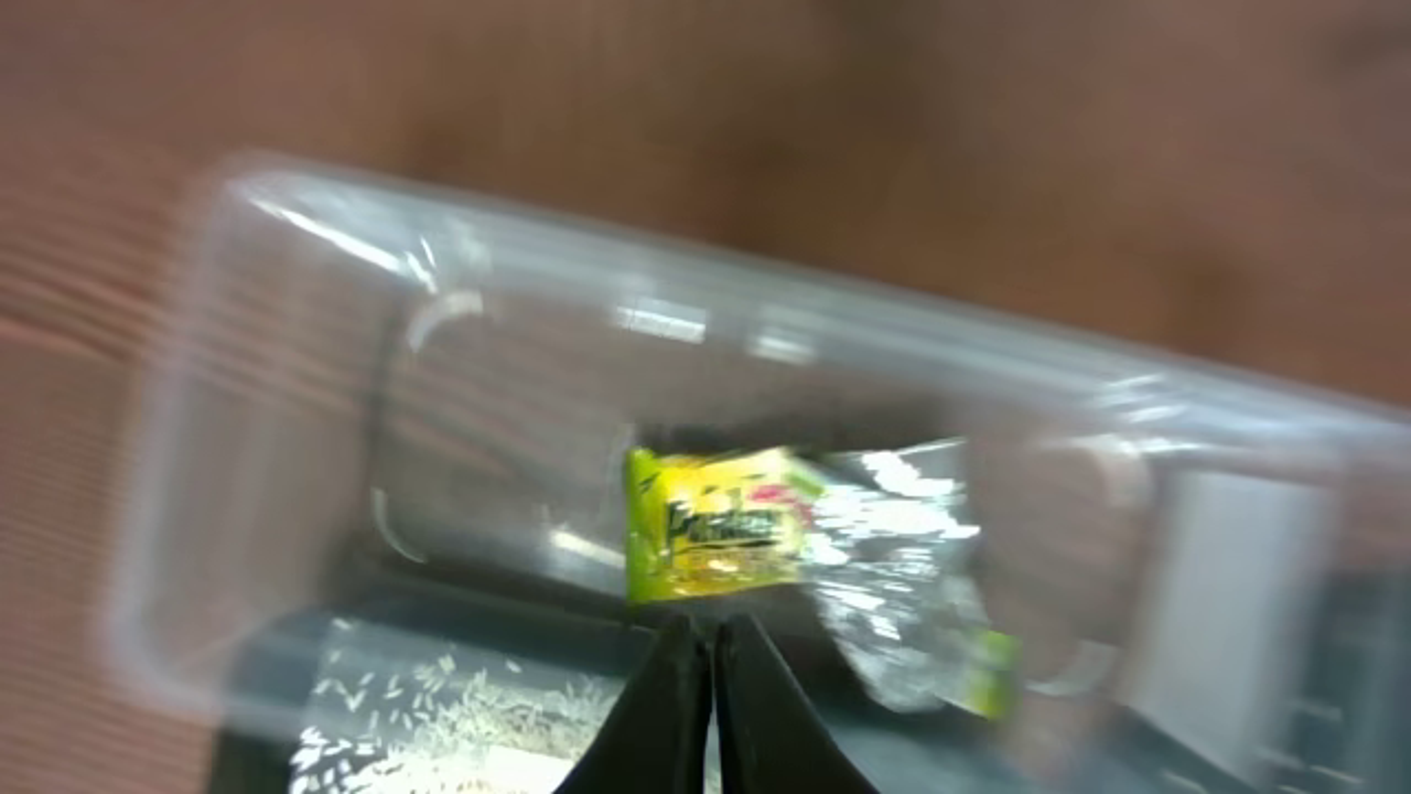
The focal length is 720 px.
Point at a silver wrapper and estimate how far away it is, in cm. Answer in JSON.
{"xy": [894, 537], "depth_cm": 25.5}
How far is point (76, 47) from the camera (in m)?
0.270
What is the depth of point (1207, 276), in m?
0.283
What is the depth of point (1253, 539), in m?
0.282
